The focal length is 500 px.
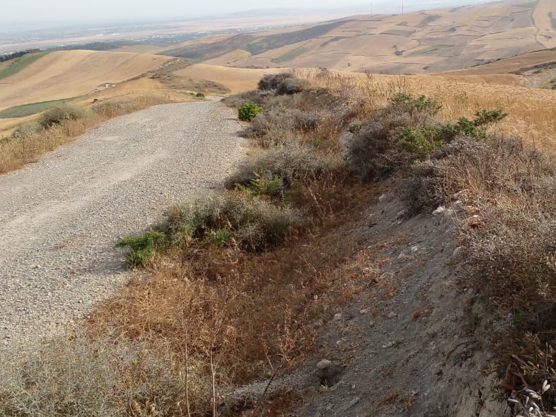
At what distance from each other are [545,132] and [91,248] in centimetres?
725

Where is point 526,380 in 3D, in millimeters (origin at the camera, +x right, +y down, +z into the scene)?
(1183, 822, 2251)

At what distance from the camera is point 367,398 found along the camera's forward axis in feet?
11.8

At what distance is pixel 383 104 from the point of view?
38.9ft

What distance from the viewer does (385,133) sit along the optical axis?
28.5 ft

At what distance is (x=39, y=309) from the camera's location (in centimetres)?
623

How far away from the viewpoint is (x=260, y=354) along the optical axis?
4.96 meters

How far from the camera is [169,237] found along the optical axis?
310 inches

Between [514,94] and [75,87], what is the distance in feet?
178

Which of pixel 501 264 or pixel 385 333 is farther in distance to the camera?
pixel 385 333

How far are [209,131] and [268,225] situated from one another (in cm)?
910

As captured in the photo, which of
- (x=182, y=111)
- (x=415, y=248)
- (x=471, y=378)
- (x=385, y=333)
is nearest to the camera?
(x=471, y=378)

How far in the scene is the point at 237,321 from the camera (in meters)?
5.63

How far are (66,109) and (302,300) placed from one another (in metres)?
17.8

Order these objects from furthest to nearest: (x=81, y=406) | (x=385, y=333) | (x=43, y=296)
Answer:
(x=43, y=296)
(x=385, y=333)
(x=81, y=406)

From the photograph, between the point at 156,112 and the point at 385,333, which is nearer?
the point at 385,333

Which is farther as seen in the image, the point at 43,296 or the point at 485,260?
the point at 43,296

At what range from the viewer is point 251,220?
7.94m

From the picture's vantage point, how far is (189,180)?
11164 mm

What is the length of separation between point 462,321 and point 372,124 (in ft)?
21.0

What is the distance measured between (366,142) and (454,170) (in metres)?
3.34

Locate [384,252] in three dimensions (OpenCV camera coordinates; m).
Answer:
(1.26, 0.52, 5.74)

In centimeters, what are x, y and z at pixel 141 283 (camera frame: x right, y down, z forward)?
(-171, 96, 660)
